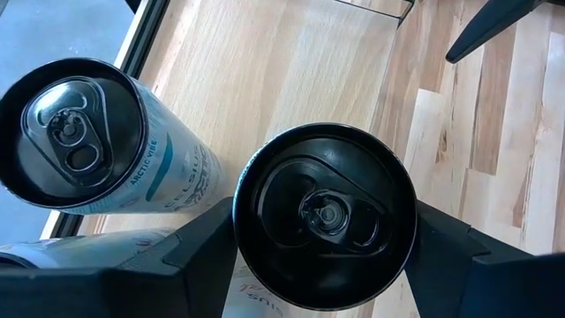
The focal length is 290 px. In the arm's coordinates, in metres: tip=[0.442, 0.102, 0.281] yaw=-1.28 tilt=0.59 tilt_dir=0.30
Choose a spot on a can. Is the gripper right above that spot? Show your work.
Can: at (324, 199)
Spot straight below the gripper: (310, 211)
Error right in the image: about 0.003 m
Error up in the image: about 0.002 m
Image right, in the arm's axes = (cos(yaw), sin(yaw)) = (cos(-1.28), sin(-1.28)) = (0.287, -0.958)
Image up, in the arm's axes = (-sin(yaw), cos(yaw)) = (0.958, 0.287)
Move = error right * image right + error up * image up = 0.003 * (0.287, -0.958) + 0.002 * (0.958, 0.287) = (0.003, -0.002) m
Target = tip + move = (0.442, 0.102) + (0.003, -0.002) = (0.445, 0.100) m
Length of the move = sqrt(0.003^2 + (-0.002)^2) = 0.004 m
Lined up (within 0.02 m)? 0.004 < 0.02, so yes
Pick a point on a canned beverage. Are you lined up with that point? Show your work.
Canned beverage: at (102, 155)
Spot straight below the gripper: (310, 211)
Error right in the image: about -0.073 m
Error up in the image: about 0.019 m
Image right, in the arm's axes = (cos(yaw), sin(yaw)) = (cos(-1.28), sin(-1.28)) = (0.287, -0.958)
Image up, in the arm's axes = (-sin(yaw), cos(yaw)) = (0.958, 0.287)
Move = error right * image right + error up * image up = -0.073 * (0.287, -0.958) + 0.019 * (0.958, 0.287) = (-0.003, 0.075) m
Target = tip + move = (0.442, 0.102) + (-0.003, 0.075) = (0.439, 0.177) m
Length of the move = sqrt((-0.003)^2 + 0.075^2) = 0.075 m
Lined up (within 0.02 m)? 0.075 >= 0.02, so no
